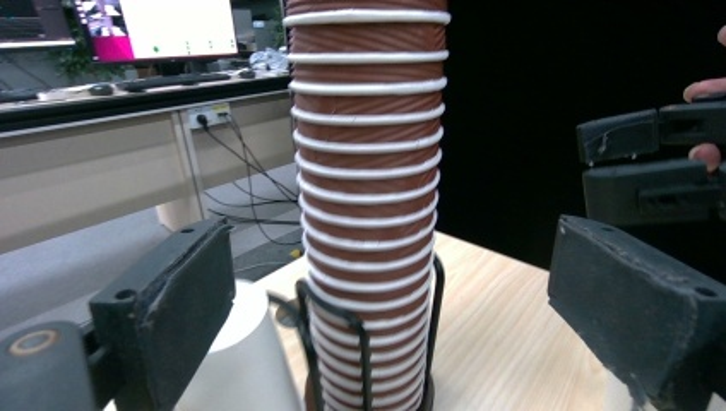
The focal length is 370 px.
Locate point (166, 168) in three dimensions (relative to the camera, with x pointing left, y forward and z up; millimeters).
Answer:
(768, 1451, 146)

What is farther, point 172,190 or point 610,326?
point 172,190

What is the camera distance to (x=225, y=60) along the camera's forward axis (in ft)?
6.587

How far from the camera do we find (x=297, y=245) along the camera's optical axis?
1769 millimetres

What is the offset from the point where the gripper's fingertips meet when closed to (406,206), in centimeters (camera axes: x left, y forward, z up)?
(-1.5, 9.2, 0.7)

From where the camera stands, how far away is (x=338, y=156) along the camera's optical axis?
19.3 centimetres

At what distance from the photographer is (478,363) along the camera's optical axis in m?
0.340

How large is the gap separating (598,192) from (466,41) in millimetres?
1035

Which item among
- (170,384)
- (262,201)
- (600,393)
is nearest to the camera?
(170,384)

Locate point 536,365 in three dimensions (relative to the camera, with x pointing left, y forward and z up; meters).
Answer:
(-0.157, 0.335, -0.145)

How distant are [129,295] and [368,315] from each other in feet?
0.593

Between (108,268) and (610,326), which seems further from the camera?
(108,268)

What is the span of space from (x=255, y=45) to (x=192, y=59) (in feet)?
11.611

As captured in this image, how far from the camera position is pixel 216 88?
3.333 feet

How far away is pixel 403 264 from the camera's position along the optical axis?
8.59 inches

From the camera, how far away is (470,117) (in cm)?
112.9

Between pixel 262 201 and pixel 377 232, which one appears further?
pixel 262 201

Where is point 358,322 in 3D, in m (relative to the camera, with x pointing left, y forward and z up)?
(0.002, 0.220, -0.069)

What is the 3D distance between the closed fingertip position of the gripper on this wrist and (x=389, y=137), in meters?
0.084

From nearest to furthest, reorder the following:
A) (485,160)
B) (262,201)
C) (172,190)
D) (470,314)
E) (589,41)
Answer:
(470,314) → (589,41) → (485,160) → (172,190) → (262,201)

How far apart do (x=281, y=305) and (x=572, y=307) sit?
0.171m

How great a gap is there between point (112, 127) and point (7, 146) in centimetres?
27.7

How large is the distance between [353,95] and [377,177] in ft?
0.140

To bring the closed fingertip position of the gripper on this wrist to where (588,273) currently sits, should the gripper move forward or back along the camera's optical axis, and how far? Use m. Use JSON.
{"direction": "back", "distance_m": 0.030}

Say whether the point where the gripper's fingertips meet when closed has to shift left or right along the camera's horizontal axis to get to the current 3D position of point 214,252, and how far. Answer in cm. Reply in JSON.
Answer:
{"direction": "left", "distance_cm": 4.4}

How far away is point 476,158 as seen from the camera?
1156mm

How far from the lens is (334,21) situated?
165 millimetres
